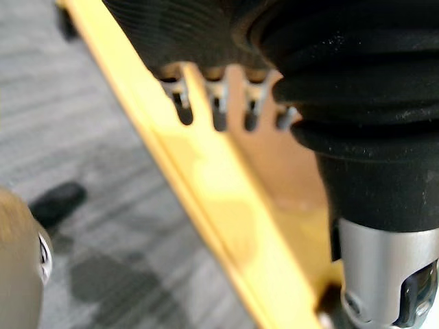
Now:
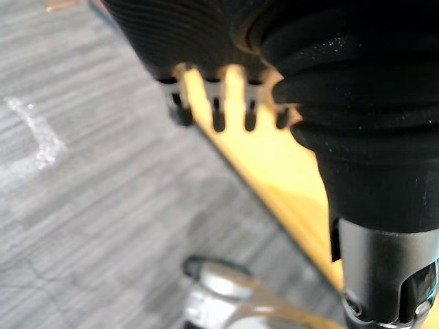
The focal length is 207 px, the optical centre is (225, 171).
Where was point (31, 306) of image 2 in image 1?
out of view
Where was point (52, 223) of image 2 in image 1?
out of view
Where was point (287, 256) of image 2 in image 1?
[165, 217]
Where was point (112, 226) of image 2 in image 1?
out of view
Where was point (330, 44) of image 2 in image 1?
on the gripper
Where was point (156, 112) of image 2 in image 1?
[37, 25]
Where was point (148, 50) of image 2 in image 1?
on the gripper
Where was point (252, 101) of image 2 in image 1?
on the gripper
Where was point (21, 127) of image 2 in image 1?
out of view
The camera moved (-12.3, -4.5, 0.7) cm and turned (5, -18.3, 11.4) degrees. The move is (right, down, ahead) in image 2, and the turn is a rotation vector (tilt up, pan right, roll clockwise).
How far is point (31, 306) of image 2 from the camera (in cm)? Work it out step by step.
Same point in image 1: out of view, so can't triangulate
Depth by eye ≈ 46.2 cm
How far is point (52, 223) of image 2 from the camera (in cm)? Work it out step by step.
Same point in image 1: out of view, so can't triangulate
Depth by eye ≈ 52.5 cm
